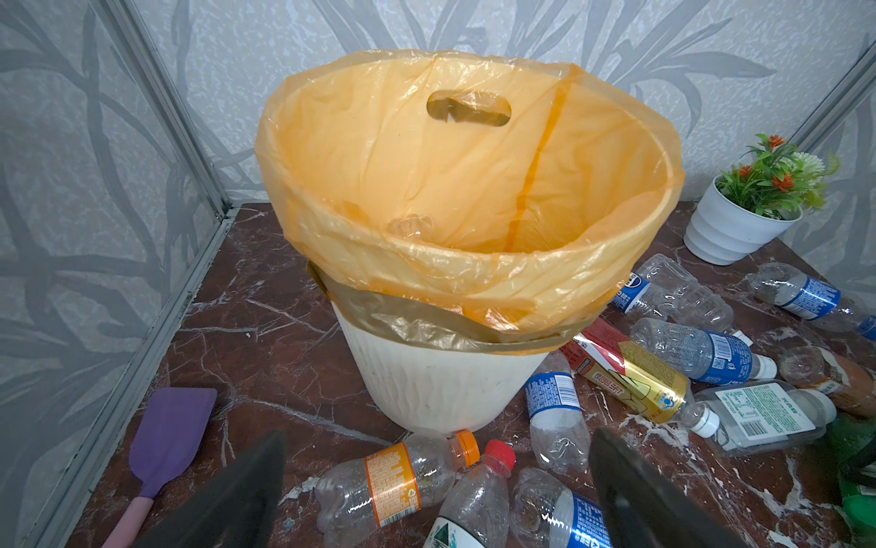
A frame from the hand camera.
Operator: What is the distance that the fingertips are from the blue-capped bottle at 558,425? (Unit: inches)
Robot: 11.3 inches
